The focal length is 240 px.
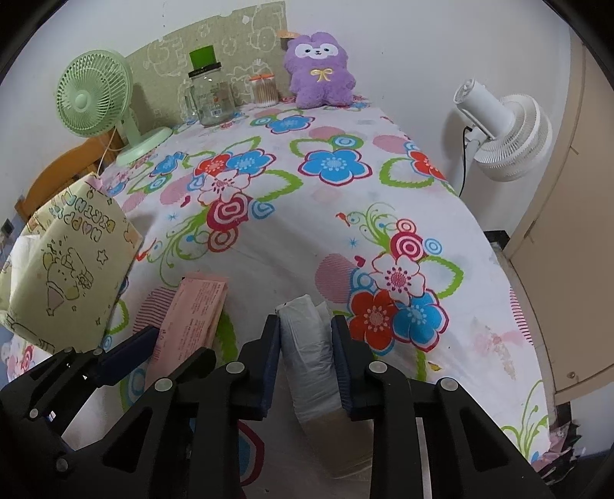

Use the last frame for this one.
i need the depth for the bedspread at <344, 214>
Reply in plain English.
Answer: From the lens, the bedspread at <344, 214> is about 20 cm away.
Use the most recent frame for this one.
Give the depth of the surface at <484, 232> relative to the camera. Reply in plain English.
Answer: The z-distance from the camera to the surface at <484, 232> is 94 cm.
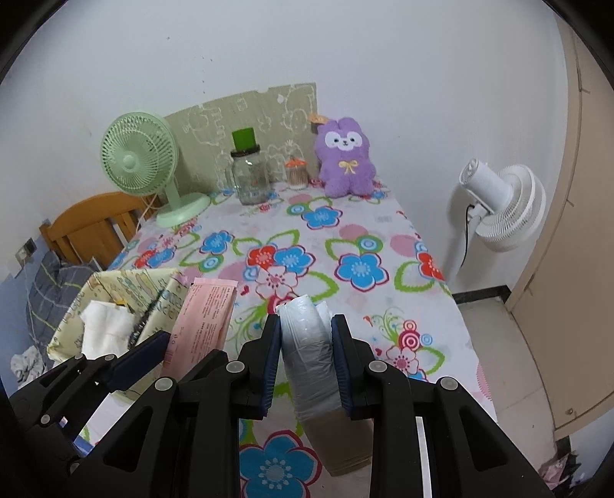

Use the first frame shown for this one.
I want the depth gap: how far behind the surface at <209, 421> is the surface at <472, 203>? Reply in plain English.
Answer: The distance from the camera to the surface at <472, 203> exceeds that to the surface at <209, 421> by 75 cm.
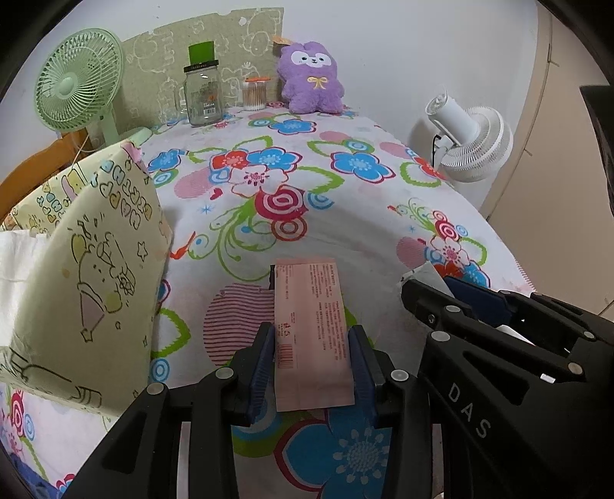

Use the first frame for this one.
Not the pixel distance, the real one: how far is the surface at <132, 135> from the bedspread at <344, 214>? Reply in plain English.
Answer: Going straight from the surface at <132, 135> to the bedspread at <344, 214> covers 58 cm.
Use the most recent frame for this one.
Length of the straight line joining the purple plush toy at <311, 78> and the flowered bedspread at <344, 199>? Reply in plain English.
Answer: The actual distance between the purple plush toy at <311, 78> and the flowered bedspread at <344, 199> is close to 36 cm.
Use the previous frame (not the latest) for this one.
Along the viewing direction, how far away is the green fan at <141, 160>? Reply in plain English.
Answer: Seen from the camera, the green fan at <141, 160> lies at a depth of 39 cm.
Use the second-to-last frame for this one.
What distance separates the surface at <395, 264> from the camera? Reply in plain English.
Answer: The estimated depth of the surface at <395, 264> from the camera is 35 cm.
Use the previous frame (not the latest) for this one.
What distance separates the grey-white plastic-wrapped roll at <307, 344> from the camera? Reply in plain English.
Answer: Measured from the camera, the grey-white plastic-wrapped roll at <307, 344> is 11 cm away.
